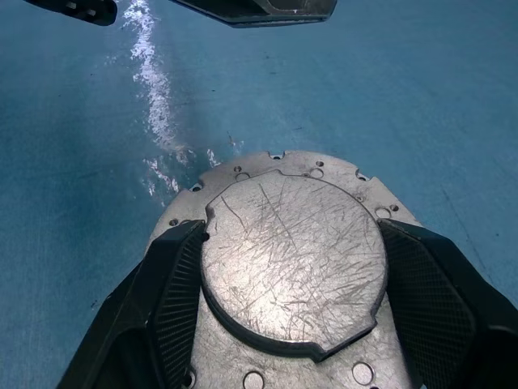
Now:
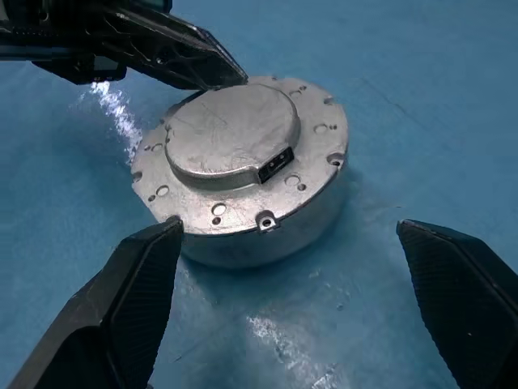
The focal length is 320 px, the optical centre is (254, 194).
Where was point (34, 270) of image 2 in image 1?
out of view
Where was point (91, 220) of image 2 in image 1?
[69, 231]
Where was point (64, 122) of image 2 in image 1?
[78, 70]
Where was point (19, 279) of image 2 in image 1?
out of view
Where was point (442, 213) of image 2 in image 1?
out of view
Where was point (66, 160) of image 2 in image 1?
[65, 126]
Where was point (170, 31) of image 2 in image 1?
moved
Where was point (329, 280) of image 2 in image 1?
out of view
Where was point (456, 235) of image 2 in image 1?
on the gripper
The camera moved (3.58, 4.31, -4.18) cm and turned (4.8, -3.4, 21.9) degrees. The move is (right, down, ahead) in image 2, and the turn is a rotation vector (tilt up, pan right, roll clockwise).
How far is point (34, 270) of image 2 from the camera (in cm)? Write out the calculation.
Same point in image 1: out of view, so can't triangulate
Estimated depth ≈ 17.5 cm
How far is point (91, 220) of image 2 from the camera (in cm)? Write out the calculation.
Same point in image 1: (69, 231)
Lens distortion: small
With the camera's turn undone = (69, 231) rotated by (-4.8, 3.4, -21.9) degrees = (121, 319)
Parallax in y = 319 - 220 = 99 px
Pixels from centre = 319 - 194 = 125 px
Depth = (focal length * move down - pixels from centre * move ahead) / parallax = (320 * 4.31 - 125 * (-4.18)) / 99 = (1379.2 - (-522.5)) / 99 = 1901.7 / 99 = 19.2 cm
